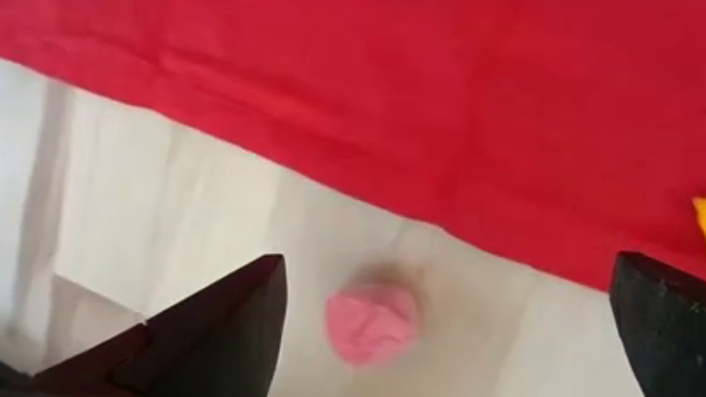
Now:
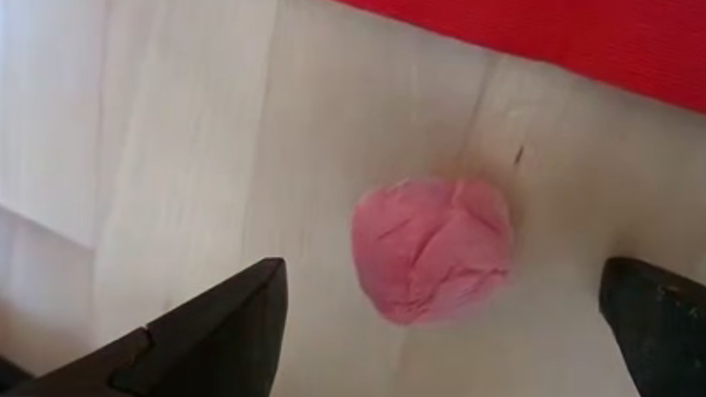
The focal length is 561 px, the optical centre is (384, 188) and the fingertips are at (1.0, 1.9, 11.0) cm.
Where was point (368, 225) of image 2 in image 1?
[334, 309]
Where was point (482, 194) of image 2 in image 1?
[400, 296]
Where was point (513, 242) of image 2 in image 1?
[416, 324]
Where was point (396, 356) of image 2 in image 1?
[349, 386]
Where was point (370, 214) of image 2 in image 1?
[335, 304]
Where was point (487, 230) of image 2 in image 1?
[401, 318]
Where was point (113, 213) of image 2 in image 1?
[158, 291]
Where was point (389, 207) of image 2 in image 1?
[346, 300]
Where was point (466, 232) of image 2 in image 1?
[391, 317]
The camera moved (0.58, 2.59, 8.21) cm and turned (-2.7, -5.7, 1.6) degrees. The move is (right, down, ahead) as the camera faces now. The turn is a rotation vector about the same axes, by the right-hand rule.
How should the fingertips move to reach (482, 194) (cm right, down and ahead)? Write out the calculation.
Same point in image 1: (400, 296)
Lens distortion: small
Without the rotation = (400, 296) rotated by (2.7, 5.7, -1.6) degrees = (459, 268)
Parallax in y = 268 - 194 = 74 px
Pixels from centre = 268 - 188 = 80 px
Depth = (focal length * move down - pixels from centre * move ahead) / parallax = (561 * 2.59 - 80 * 8.21) / 74 = (1452.99 - 656.8) / 74 = 796.19 / 74 = 10.8 cm
Right of the camera = (x - centre x) * depth / focal length = (482 - 384) * 10.8 / 561 = 1.9 cm
Down from the camera = (y - centre y) * depth / focal length = (194 - 188) * 10.8 / 561 = 0.1 cm
Offset = (right, down, depth) - fingertips = (1.9, 0.1, 10.8) - (1.0, 1.9, 11.0) = (0.9, -1.8, -0.2) cm
Between the fingers? maybe
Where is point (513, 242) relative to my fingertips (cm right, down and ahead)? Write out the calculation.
Same point in image 1: (416, 324)
Lens distortion: small
Without the rotation = (416, 324) rotated by (2.7, 5.7, -1.6) degrees = (475, 296)
Parallax in y = 296 - 242 = 54 px
Pixels from centre = 296 - 188 = 108 px
Depth = (focal length * move down - pixels from centre * move ahead) / parallax = (561 * 2.59 - 108 * 8.21) / 54 = (1452.99 - 886.68) / 54 = 566.31 / 54 = 10.5 cm
Right of the camera = (x - centre x) * depth / focal length = (513 - 384) * 10.5 / 561 = 2.4 cm
Down from the camera = (y - centre y) * depth / focal length = (242 - 188) * 10.5 / 561 = 1.0 cm
Offset = (right, down, depth) - fingertips = (2.4, 1.0, 10.5) - (1.0, 1.9, 11.0) = (1.4, -0.9, -0.5) cm
Between the fingers? maybe
